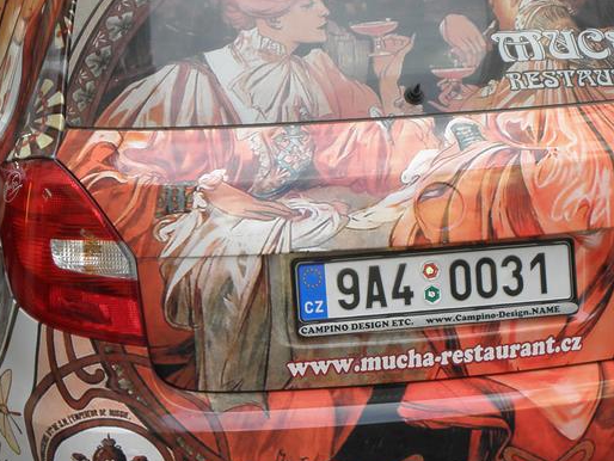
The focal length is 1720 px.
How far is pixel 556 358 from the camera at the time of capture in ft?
11.1

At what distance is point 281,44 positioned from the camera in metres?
3.46

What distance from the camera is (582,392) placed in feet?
11.0

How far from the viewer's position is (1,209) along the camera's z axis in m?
3.44

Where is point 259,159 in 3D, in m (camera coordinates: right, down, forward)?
(-0.09, -0.14, 3.32)

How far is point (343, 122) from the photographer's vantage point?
11.2 feet

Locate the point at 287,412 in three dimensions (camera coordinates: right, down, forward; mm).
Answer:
(-37, 344, 3238)

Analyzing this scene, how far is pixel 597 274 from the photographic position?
3.41 m

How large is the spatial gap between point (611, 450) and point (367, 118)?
0.81 meters

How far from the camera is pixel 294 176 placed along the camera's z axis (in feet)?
10.8

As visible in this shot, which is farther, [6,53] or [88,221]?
[6,53]

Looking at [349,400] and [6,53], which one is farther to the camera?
[6,53]

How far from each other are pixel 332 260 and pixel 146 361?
15.9 inches

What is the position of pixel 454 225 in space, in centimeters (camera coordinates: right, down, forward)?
(28, -1, 332)

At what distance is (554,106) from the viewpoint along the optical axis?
11.6 feet

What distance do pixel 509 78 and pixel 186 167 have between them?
726mm

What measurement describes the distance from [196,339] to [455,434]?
53 centimetres

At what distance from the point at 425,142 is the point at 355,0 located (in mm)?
360

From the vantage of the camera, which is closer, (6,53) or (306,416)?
(306,416)

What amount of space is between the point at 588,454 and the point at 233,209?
0.85 meters

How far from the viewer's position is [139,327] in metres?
3.24
